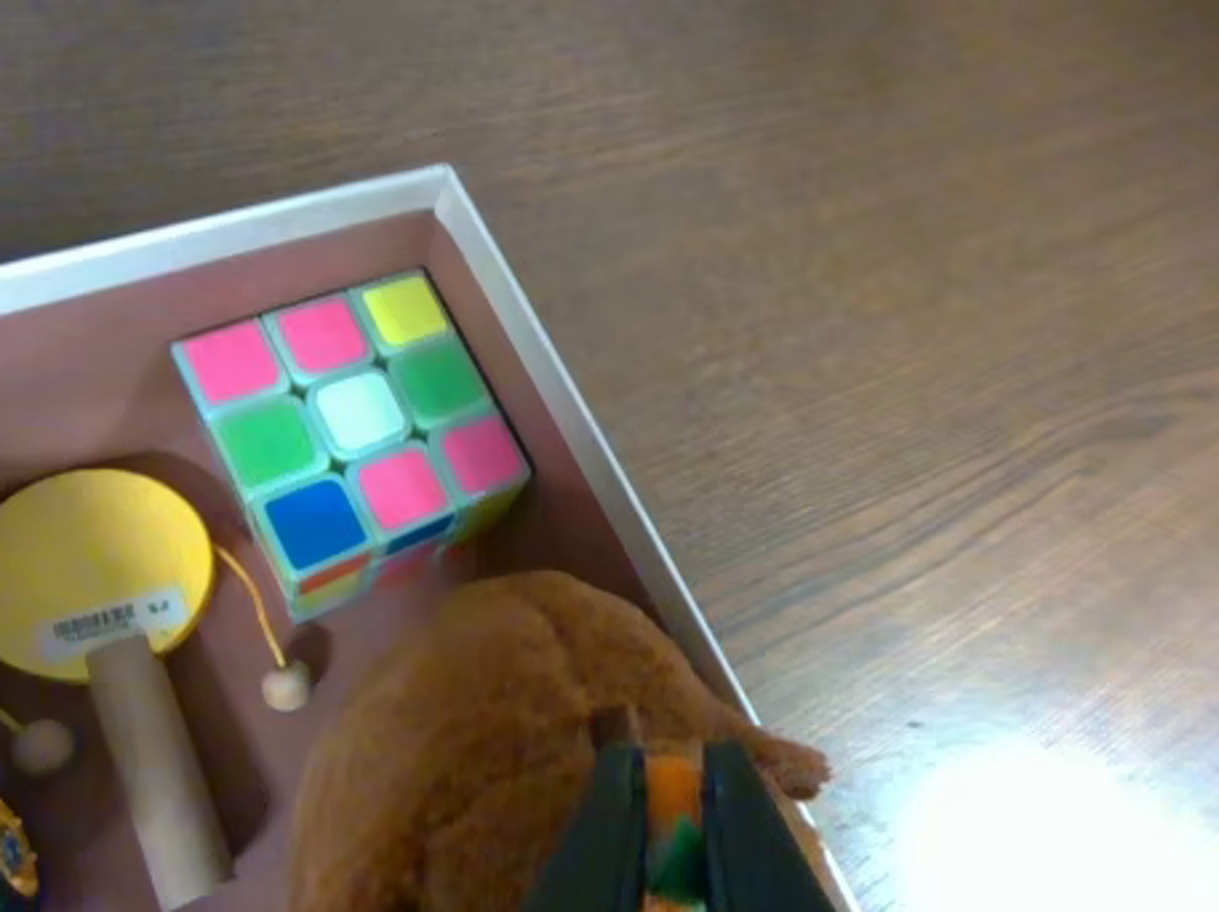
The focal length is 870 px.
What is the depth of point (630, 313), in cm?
28.6
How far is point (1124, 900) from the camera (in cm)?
28.6
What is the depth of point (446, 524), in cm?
19.4
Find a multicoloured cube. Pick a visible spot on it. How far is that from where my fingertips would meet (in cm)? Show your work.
Where the fingertips would meet: at (673, 789), depth ≈ 9.5 cm
Multicoloured cube: at (369, 449), depth ≈ 18.4 cm
Forward = object depth - fingertip depth = 18.4 - 9.5 = 8.9 cm
Right of the fingertips ≈ -6.5 cm
Down from the fingertips ≈ -4.1 cm
Distance = √(forward² + right² + down²) = √(8.9² + (-6.5)² + (-4.1)²) = 11.8 cm
